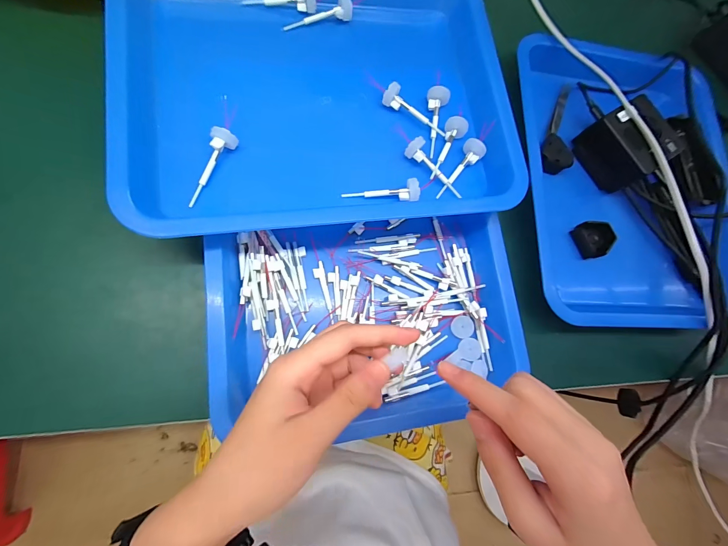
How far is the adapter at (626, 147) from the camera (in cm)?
35.5
